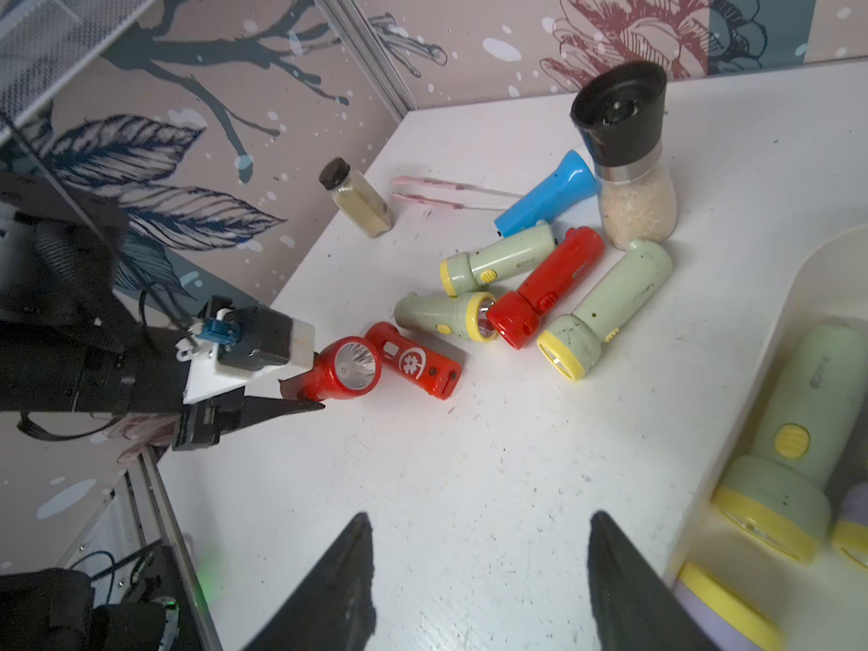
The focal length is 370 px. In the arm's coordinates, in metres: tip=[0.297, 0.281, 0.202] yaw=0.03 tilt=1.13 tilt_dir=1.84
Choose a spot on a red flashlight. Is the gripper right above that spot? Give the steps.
Red flashlight: at (517, 313)
Where the gripper would land: (611, 571)
Offset right in the picture: about -0.038 m
Offset up in the picture: about 0.175 m
Picture right, in the arm's axes = (cos(yaw), sin(yaw)) = (cos(0.03), sin(0.03)) = (1.000, 0.030)
Picture up, in the arm's axes = (-sin(yaw), cos(yaw)) = (-0.030, 1.000)
Move = offset right * picture right + offset up * picture up = -0.038 * (1.000, 0.030) + 0.175 * (-0.030, 1.000) = (-0.043, 0.174) m
Target = tip + move = (0.297, 0.281) + (-0.043, 0.174) = (0.254, 0.455) m
Length of the move = sqrt((-0.043)^2 + 0.174^2) = 0.179 m
Lined up (within 0.02 m)? 0.179 >= 0.02, so no
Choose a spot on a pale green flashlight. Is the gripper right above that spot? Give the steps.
Pale green flashlight: at (521, 251)
Where the gripper would land: (611, 571)
Offset right in the picture: about -0.033 m
Offset up in the picture: about 0.246 m
Picture right, in the arm's axes = (cos(yaw), sin(yaw)) = (cos(0.03), sin(0.03)) = (1.000, 0.030)
Picture up, in the arm's axes = (-sin(yaw), cos(yaw)) = (-0.030, 1.000)
Move = offset right * picture right + offset up * picture up = -0.033 * (1.000, 0.030) + 0.246 * (-0.030, 1.000) = (-0.040, 0.245) m
Target = tip + move = (0.297, 0.281) + (-0.040, 0.245) = (0.257, 0.526) m
Length of the move = sqrt((-0.040)^2 + 0.245^2) = 0.248 m
Lined up (within 0.02 m)? 0.248 >= 0.02, so no
